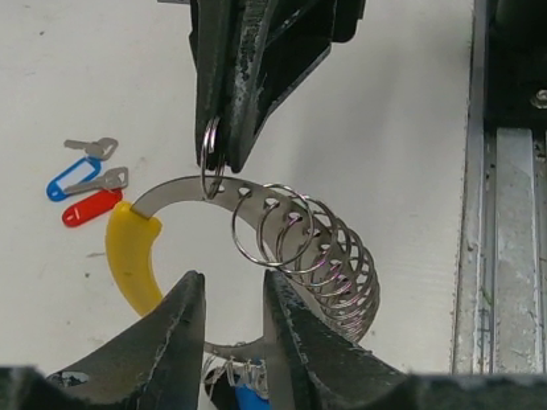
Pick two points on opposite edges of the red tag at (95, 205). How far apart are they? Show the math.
True span ≈ 4.9 cm
Endpoints: (63, 222), (122, 192)
Apparent span = √((122 - 63)² + (222 - 192)²) = 66 px
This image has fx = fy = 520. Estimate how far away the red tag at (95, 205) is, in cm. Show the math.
Distance from the camera = focal length × true span / apparent span = 520 × 4.9 / 66 = 38.6 cm
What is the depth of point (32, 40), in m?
0.57
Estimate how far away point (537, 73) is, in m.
0.36
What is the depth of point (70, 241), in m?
0.38
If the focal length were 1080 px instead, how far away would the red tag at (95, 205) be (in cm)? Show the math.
Distance from the camera = focal length × true span / apparent span = 1080 × 4.9 / 66 = 80.2 cm
